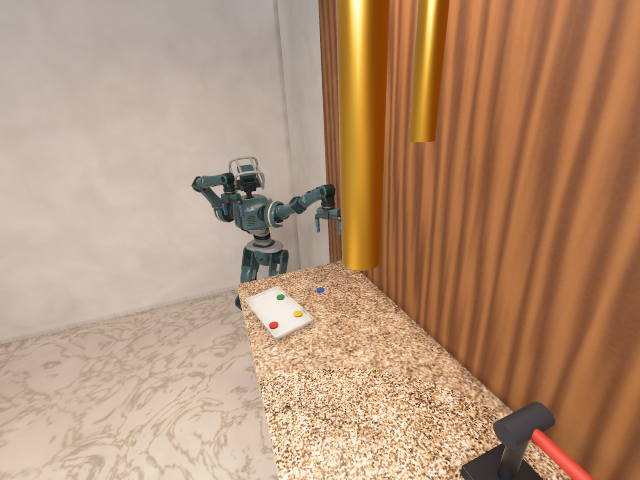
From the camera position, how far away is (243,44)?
2489 millimetres

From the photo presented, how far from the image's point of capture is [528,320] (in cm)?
77.4

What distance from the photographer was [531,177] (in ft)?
2.286

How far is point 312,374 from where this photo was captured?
1.045 metres

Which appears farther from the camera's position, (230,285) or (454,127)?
(230,285)

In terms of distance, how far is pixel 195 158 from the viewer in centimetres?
266.5

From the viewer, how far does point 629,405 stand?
599 mm

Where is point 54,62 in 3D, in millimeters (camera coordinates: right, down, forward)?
(-1985, -1327, 2103)

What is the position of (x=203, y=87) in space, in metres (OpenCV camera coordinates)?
(-1.032, -1.351, 2.493)

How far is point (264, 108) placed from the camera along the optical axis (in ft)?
8.958

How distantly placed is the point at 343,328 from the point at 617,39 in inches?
45.58

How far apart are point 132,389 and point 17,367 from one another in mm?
1161

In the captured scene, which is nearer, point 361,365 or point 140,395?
point 361,365

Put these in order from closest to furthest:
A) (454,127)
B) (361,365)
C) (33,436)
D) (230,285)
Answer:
(454,127), (361,365), (33,436), (230,285)

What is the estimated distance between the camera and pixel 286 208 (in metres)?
1.678

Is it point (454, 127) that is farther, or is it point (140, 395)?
point (140, 395)

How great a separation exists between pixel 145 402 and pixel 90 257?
1495 millimetres

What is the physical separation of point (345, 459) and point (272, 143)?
2687mm

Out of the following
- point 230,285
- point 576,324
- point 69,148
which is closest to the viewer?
point 576,324

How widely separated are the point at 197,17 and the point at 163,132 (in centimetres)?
97.2

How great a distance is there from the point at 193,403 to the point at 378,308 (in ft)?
5.013

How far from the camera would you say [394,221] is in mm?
1283

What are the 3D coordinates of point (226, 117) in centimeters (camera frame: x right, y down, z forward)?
(-87.7, -114.9, 263.9)
